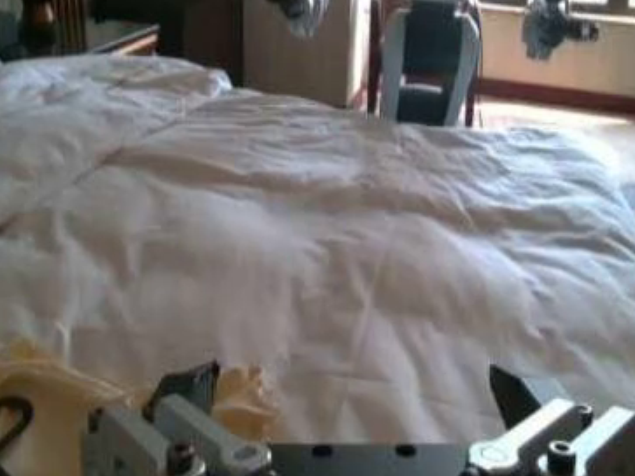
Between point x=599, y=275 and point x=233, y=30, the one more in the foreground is point x=599, y=275.
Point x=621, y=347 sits 2.4 feet from the camera.
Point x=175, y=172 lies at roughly 3.7 feet from the camera.
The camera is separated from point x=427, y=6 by 5.4 feet.
